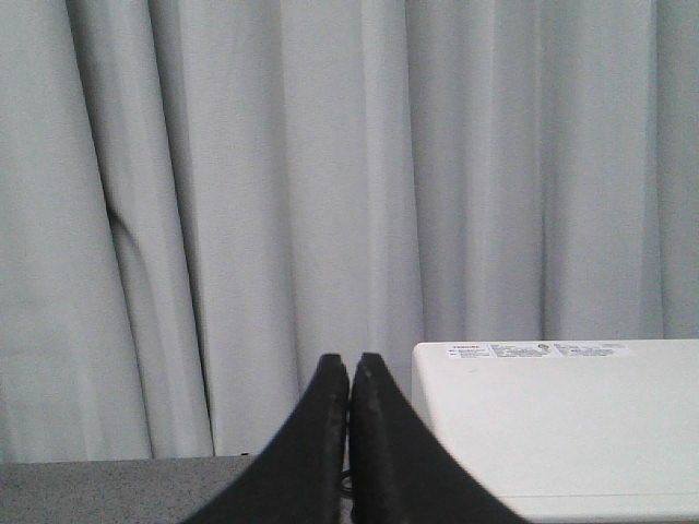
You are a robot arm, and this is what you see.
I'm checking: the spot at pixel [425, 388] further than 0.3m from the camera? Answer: yes
